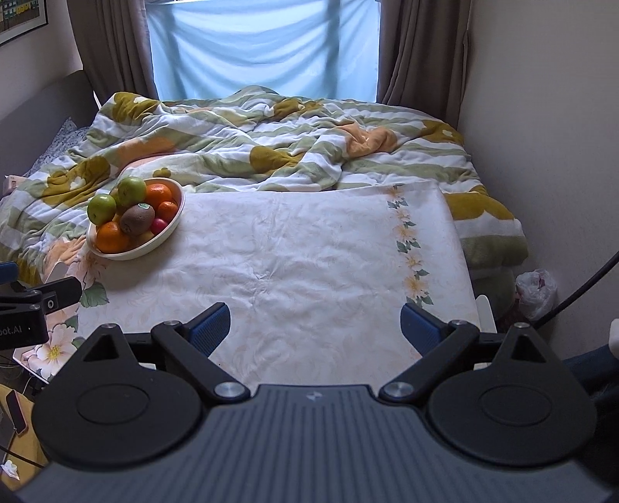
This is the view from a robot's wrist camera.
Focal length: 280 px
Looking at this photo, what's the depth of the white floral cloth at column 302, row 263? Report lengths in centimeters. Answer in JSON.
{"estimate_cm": 38.9}
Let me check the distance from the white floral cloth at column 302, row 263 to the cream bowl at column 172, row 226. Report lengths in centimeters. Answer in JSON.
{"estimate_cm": 20.6}
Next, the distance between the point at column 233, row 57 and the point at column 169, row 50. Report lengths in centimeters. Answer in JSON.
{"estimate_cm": 40.8}
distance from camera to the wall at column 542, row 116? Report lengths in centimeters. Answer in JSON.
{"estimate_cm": 62.4}
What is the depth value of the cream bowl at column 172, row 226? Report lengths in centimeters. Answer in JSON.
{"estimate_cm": 40.3}
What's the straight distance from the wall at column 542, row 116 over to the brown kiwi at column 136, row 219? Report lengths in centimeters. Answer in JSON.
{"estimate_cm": 106.7}
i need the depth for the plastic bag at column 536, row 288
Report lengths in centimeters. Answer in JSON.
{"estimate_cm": 62.8}
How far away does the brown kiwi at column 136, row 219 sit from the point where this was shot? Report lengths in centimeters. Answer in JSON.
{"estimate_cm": 36.7}
